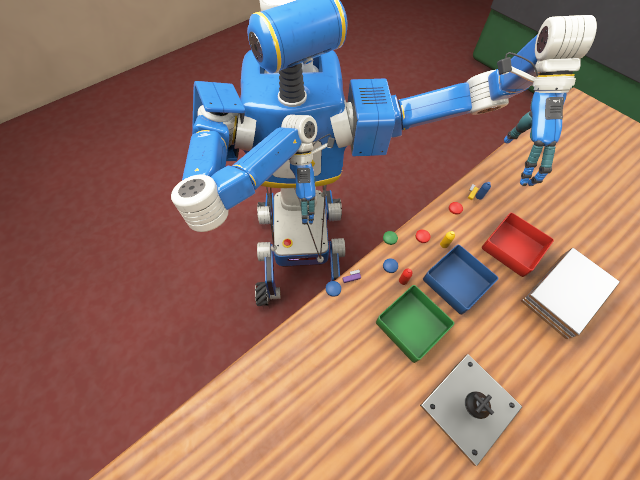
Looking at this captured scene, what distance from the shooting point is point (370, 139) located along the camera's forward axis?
95.0 cm

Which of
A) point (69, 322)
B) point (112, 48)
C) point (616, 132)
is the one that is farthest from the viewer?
point (112, 48)

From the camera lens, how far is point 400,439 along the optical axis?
0.773 meters

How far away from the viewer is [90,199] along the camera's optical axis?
2029mm

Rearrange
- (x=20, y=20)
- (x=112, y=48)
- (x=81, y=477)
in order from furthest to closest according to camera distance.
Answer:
(x=112, y=48), (x=20, y=20), (x=81, y=477)

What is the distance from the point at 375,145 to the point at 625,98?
2.203m

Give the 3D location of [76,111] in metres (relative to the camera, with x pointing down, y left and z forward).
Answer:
(-0.905, 1.716, 2.396)

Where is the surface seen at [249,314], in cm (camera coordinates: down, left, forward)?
(37.3, 35.3, 170.3)

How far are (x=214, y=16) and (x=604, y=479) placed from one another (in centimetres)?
346.0

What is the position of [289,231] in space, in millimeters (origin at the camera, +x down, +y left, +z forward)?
(-39, 139, 1550)

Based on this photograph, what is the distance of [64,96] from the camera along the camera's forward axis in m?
2.468

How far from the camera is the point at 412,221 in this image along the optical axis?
106.3 centimetres

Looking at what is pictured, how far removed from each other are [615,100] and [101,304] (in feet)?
10.737

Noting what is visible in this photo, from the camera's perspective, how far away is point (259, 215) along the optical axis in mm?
1664

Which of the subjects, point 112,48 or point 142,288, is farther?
point 112,48

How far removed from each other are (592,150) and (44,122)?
3121mm

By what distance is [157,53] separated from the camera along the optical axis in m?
2.693

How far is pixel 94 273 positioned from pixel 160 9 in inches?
78.69

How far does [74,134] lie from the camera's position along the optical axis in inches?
90.04

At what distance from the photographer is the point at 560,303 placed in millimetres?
884

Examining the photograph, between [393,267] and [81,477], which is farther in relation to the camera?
[81,477]

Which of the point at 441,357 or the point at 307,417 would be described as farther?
the point at 441,357

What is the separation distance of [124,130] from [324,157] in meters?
1.903
